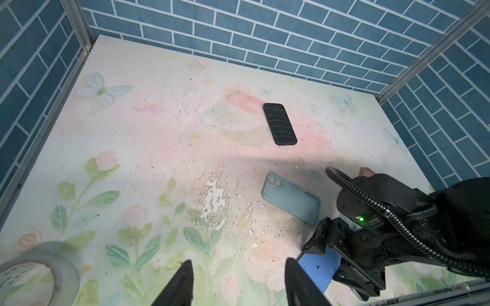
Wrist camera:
Input: If the gripper moves left in the camera's view, relative to the blue phone is it heading toward it or away from it?
Output: away from it
Input: Were the blue phone moved across to the gripper's other side, would it appear left of the gripper in the image?
Output: yes
